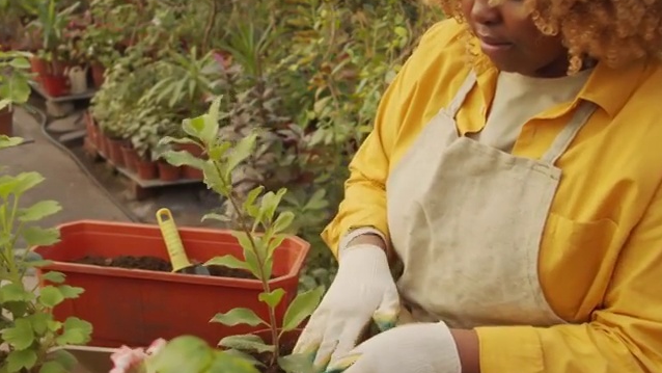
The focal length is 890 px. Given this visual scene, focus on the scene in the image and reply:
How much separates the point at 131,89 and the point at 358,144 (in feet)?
5.14

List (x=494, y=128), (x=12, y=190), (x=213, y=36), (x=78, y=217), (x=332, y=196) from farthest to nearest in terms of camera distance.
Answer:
(x=213, y=36) > (x=78, y=217) > (x=332, y=196) > (x=494, y=128) > (x=12, y=190)

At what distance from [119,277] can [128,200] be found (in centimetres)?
232

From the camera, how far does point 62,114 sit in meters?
5.02

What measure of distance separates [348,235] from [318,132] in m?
1.22

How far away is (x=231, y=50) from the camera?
11.9 ft

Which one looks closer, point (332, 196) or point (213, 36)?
point (332, 196)

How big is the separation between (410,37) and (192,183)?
1404 mm

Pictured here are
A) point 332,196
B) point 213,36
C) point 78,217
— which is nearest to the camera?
point 332,196

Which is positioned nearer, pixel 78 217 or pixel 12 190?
pixel 12 190

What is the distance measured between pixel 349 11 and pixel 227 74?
539mm

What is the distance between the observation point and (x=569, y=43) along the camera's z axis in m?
1.11

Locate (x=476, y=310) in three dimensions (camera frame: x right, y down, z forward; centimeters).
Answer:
(21, 17, 128)

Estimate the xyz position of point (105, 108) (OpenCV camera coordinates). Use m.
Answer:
(-1.03, -0.35, 3.97)

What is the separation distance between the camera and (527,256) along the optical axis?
1190 mm

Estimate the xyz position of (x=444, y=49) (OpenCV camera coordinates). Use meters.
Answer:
(0.18, -0.22, 1.41)

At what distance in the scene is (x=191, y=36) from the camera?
14.1 feet

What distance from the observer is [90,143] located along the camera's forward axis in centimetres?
424

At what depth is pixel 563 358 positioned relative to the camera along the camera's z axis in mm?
1093

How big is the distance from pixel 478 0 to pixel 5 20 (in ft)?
17.7

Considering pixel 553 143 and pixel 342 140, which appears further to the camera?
pixel 342 140

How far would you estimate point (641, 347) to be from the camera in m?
1.10

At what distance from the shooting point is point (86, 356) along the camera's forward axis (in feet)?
3.98
